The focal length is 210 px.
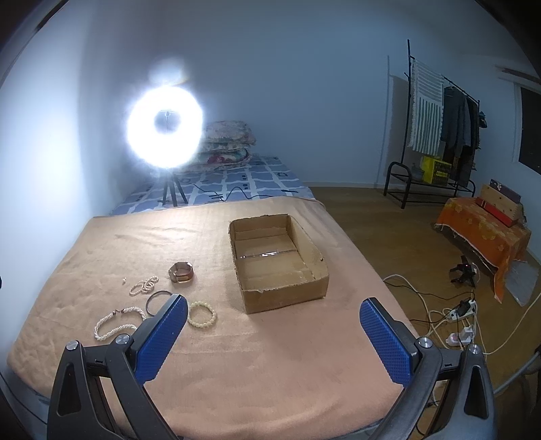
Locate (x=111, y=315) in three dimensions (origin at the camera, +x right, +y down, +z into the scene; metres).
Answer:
(-0.343, 0.172, 0.325)

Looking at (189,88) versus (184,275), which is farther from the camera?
(189,88)

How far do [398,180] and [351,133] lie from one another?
82.6 cm

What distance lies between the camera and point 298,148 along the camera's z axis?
1.798 m

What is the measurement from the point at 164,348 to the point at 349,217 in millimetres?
1549

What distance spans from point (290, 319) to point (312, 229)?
339mm

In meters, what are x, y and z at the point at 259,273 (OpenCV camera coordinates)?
(-0.027, 0.084, 0.456)

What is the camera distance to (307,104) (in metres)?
1.581

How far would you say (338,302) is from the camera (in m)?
0.395

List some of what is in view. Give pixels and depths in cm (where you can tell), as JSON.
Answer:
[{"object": "power strip", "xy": [463, 310]}, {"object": "empty cardboard box", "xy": [276, 257], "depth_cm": 50.8}, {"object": "bracelet", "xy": [202, 314]}, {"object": "clothes rack", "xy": [408, 101]}]

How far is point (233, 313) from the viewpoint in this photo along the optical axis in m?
0.372

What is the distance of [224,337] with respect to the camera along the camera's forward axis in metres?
0.325

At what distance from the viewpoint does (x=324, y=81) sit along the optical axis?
1469 mm

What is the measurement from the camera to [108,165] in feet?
2.539

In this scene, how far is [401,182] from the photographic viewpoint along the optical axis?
2063 millimetres

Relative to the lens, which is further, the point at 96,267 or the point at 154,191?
the point at 154,191

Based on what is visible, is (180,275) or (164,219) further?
(164,219)

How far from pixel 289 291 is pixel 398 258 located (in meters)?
0.979
